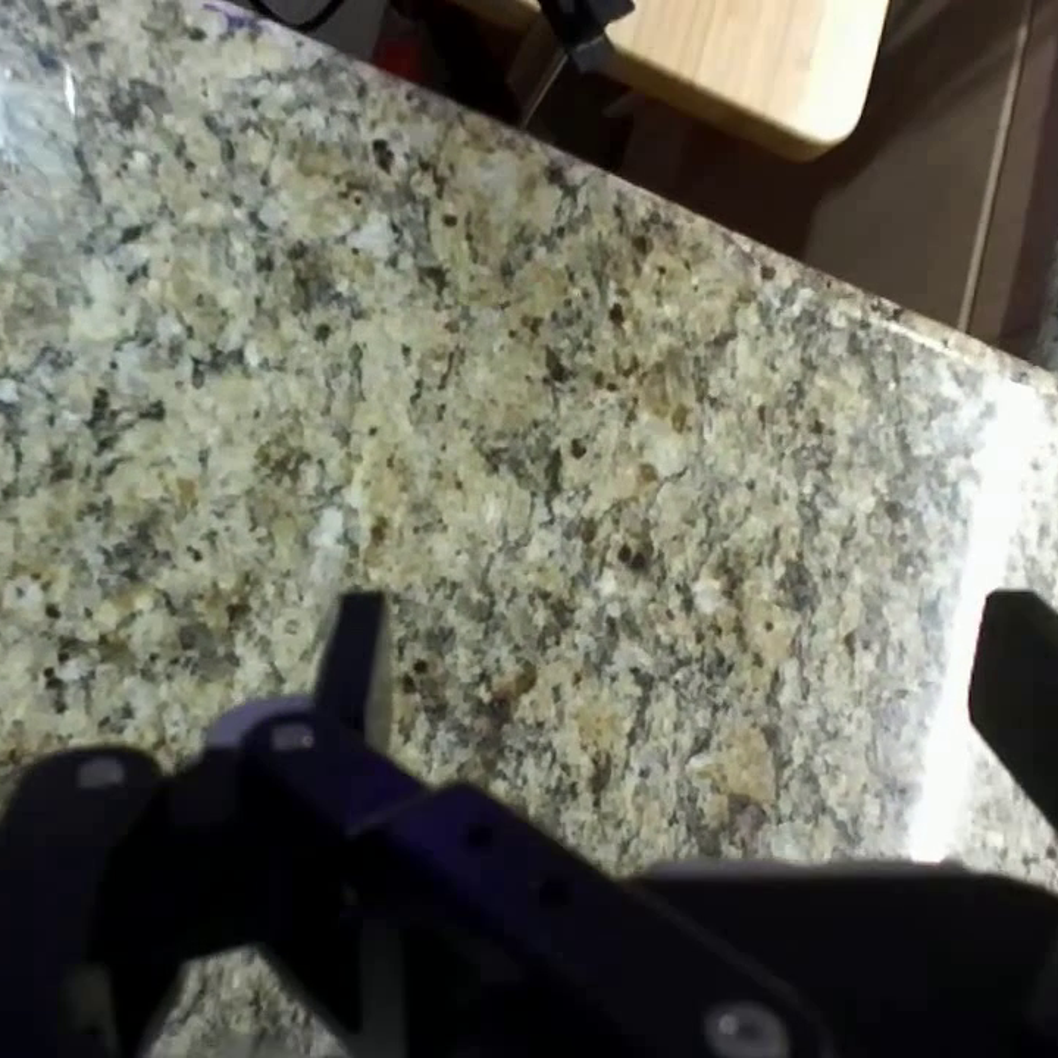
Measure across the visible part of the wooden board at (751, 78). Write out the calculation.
Physical size ~ 10.4 cm
Edges: (616, 78), (869, 78)
Size in pixels = 869 - 616 = 253 px
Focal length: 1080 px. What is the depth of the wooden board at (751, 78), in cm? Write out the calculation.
Distance from the camera = focal length * physical size / size in pixels = 1080 * 10.4 / 253 = 44.4 cm
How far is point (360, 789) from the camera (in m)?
0.105
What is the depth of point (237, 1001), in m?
0.268
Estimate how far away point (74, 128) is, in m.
0.280
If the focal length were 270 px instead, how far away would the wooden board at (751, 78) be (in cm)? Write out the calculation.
Distance from the camera = focal length * physical size / size in pixels = 270 * 10.4 / 253 = 11.1 cm
